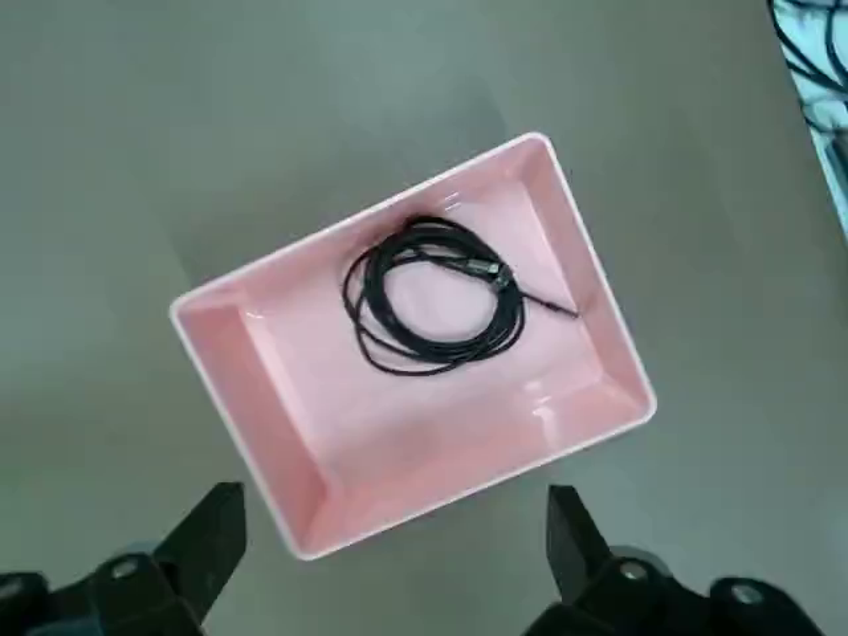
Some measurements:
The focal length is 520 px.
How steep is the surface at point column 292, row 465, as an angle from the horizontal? ~85 degrees
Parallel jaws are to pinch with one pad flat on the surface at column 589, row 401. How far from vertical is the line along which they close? ~86 degrees
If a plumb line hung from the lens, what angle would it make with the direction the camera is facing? ~8 degrees
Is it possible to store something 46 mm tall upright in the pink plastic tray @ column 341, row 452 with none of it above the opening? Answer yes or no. Yes
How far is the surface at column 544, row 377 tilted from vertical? ~90 degrees
